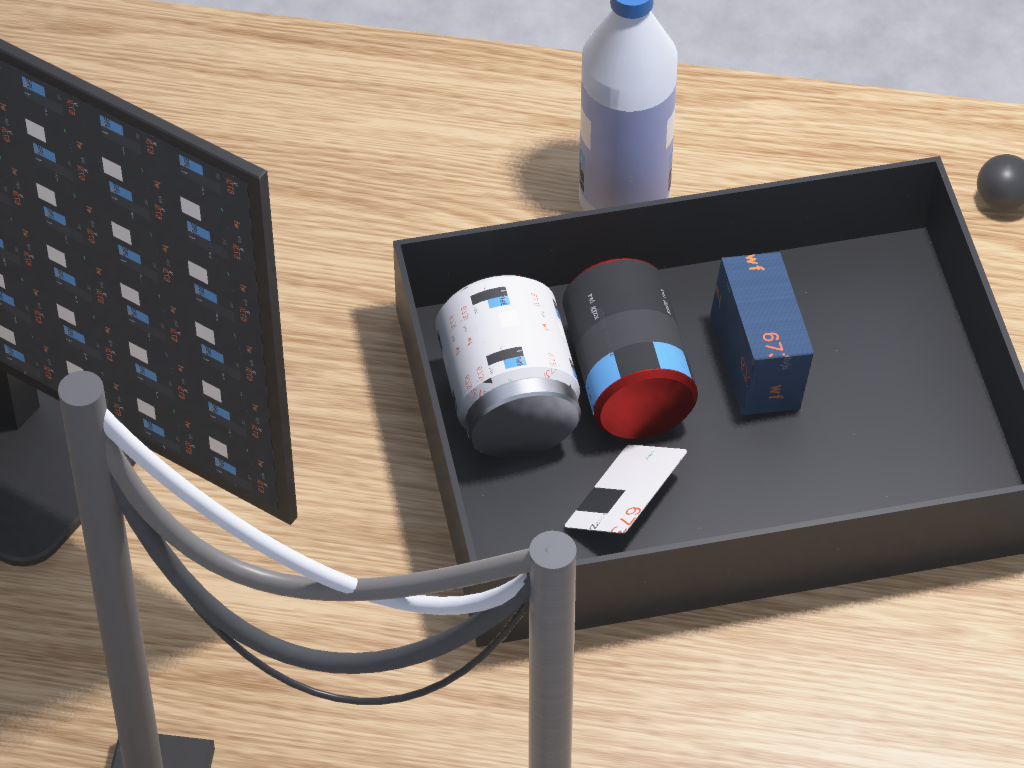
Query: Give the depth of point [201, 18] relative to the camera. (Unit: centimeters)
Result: Approximately 259 cm
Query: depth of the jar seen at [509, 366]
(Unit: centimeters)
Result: Approximately 225 cm
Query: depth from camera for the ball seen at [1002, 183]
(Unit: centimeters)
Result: Approximately 243 cm
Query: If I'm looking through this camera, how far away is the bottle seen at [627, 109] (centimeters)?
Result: Approximately 235 cm
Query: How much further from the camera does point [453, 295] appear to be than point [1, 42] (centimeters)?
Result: Approximately 33 cm
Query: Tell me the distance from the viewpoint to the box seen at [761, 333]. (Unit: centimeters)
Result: Approximately 230 cm
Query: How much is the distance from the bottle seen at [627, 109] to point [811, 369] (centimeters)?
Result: Approximately 23 cm
